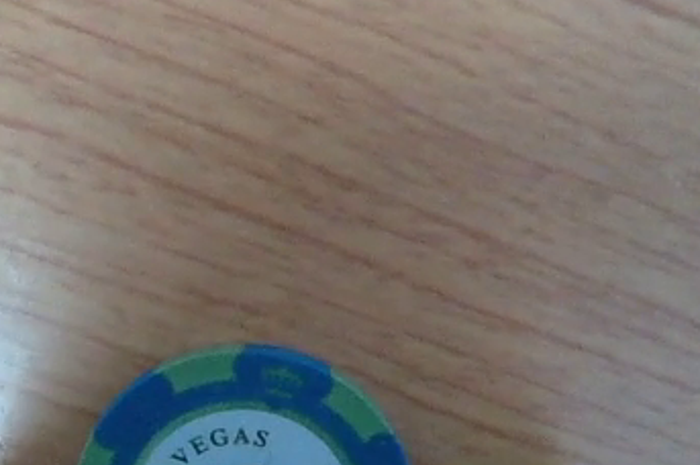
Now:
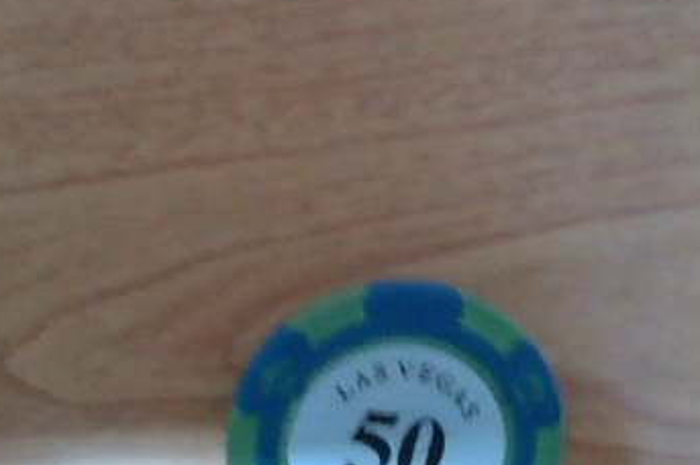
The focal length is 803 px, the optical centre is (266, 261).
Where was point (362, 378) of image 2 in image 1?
moved
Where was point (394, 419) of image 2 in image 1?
moved
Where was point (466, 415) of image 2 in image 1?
moved
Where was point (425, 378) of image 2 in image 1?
moved
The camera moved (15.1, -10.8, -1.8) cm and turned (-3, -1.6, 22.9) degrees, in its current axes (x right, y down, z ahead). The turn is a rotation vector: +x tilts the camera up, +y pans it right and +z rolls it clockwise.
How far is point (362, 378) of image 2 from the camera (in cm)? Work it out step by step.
In image 1: it moved, so can't triangulate
Estimated depth ≈ 9.2 cm
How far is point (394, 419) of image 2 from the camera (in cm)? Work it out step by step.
In image 1: it moved, so can't triangulate
Estimated depth ≈ 9.3 cm
